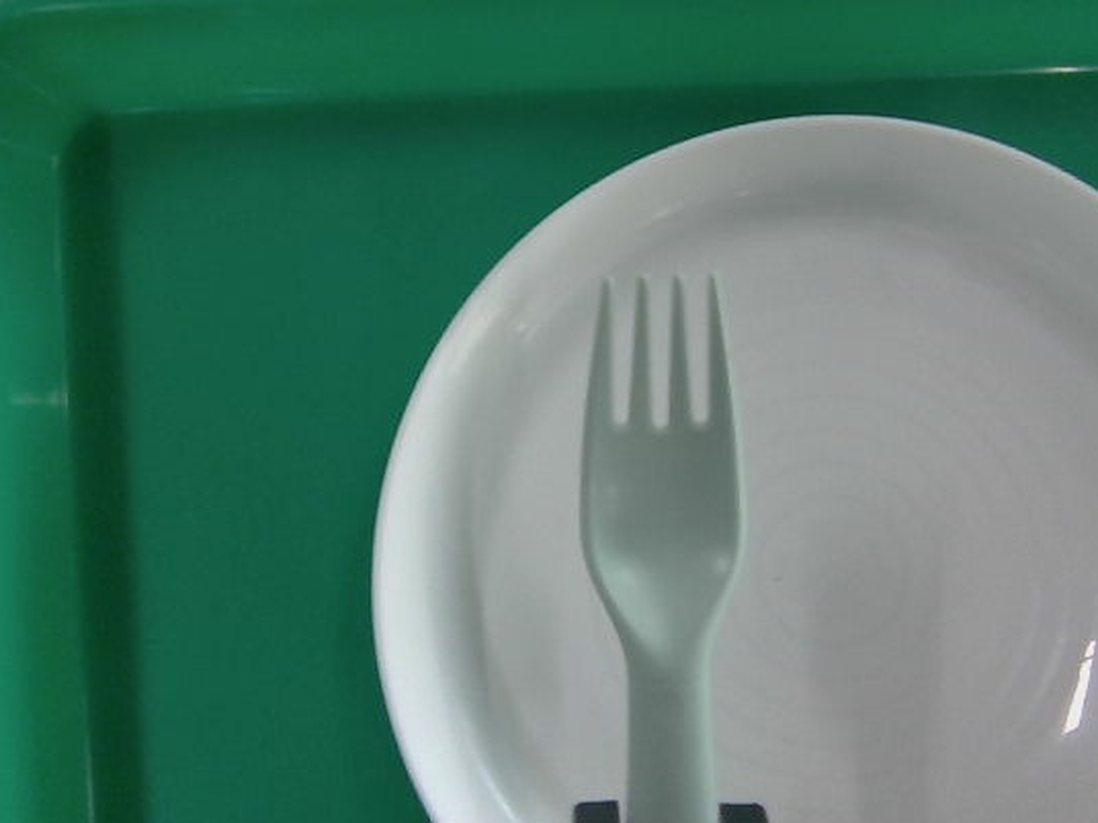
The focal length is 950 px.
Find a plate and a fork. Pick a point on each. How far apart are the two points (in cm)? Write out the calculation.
Plate: pixel (931, 469), depth ≈ 20.0 cm
Fork: pixel (662, 531), depth ≈ 18.3 cm
Gap across the image ≈ 5.8 cm
Depth gap = 20.0 − 18.3 = 1.7 cm
Straight-line distance = √(gap across the image² + depth gap²) = √(5.8² + 1.7²) = 6.0 cm
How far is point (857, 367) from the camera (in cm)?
20.1
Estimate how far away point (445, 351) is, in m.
0.190
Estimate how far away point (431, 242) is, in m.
0.208
